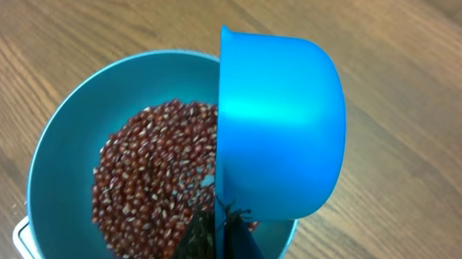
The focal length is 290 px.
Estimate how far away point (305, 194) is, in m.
0.10
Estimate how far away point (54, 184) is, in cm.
19.4
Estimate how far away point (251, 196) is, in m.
0.10
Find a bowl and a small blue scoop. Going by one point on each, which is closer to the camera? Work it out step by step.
Bowl: at (158, 76), depth ≈ 22.0 cm
Small blue scoop: at (282, 126), depth ≈ 9.7 cm
Comparison: 9.7 < 22.0
Closer to the camera: small blue scoop
